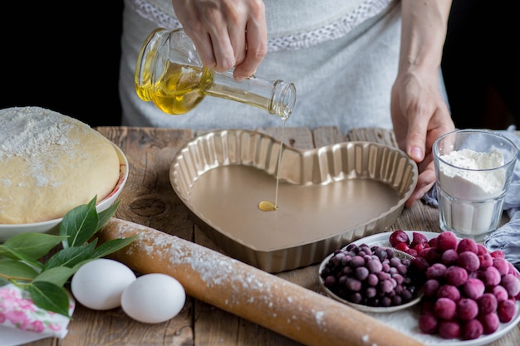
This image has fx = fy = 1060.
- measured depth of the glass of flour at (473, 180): 38.2 inches
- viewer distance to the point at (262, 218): 40.4 inches
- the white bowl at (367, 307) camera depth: 34.4 inches
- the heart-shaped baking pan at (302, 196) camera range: 42.3 inches
